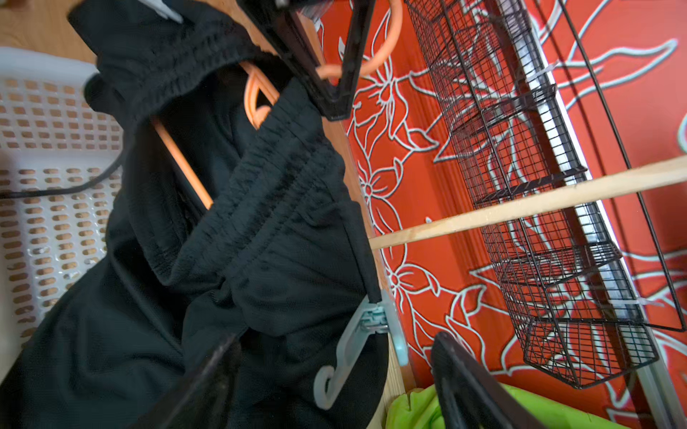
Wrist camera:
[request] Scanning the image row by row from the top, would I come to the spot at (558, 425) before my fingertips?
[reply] no
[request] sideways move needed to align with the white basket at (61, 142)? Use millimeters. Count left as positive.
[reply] 286
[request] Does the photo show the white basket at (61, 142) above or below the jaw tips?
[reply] above
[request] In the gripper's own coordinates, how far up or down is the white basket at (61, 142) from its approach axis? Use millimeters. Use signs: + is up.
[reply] 35
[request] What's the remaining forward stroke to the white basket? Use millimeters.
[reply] 184
